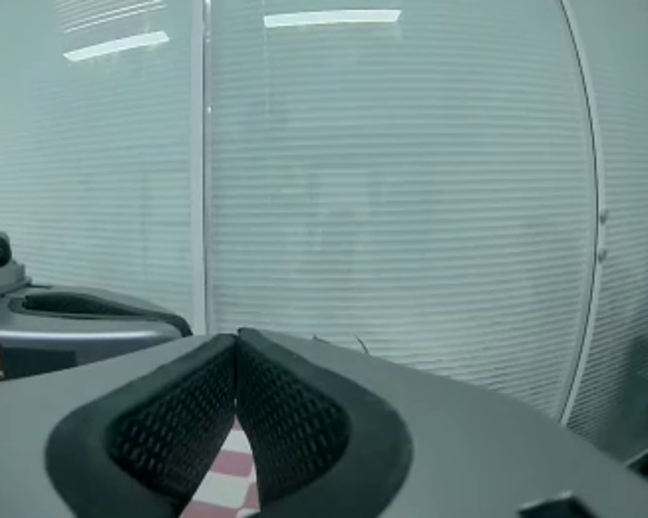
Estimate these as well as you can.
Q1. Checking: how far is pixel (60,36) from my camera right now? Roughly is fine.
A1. ~52 centimetres

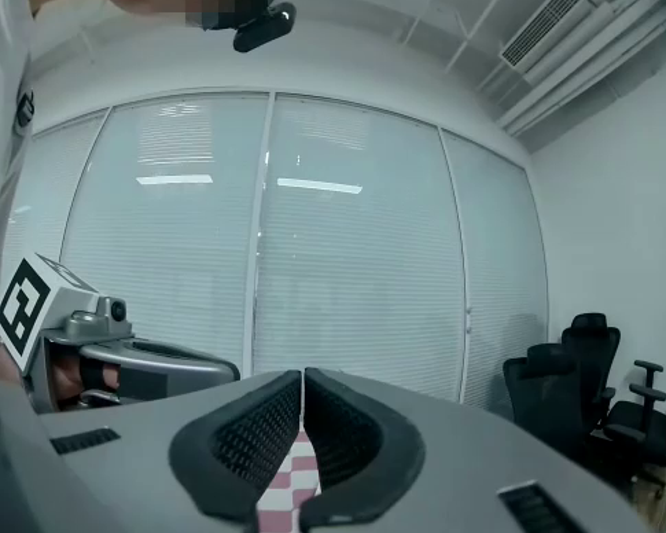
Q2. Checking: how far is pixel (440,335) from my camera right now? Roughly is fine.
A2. ~100 centimetres

